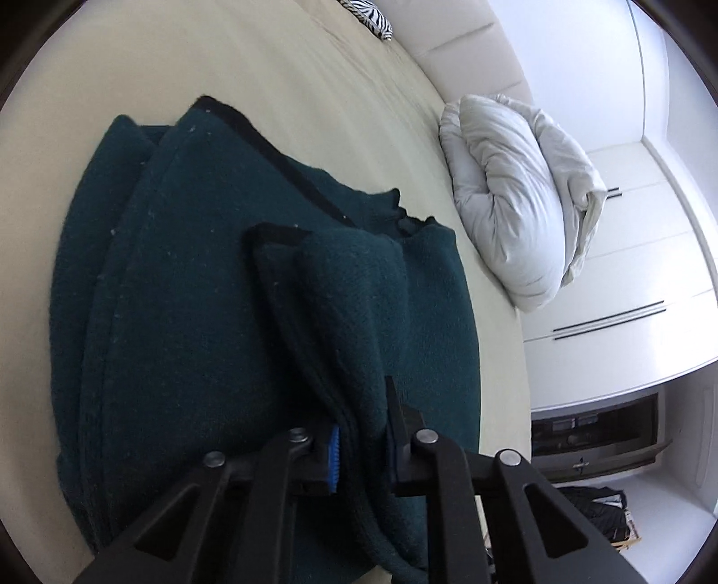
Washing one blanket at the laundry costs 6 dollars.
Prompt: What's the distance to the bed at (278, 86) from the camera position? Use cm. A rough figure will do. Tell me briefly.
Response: Maybe 17 centimetres.

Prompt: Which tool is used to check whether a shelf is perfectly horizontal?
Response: A spirit level

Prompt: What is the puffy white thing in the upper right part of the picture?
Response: It is a folded white duvet.

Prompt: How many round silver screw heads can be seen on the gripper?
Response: There are four round silver screw heads on the gripper.

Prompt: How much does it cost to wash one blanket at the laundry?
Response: It costs 6 dollars to wash one blanket.

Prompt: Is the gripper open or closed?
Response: Partly open, with fabric between its fingers

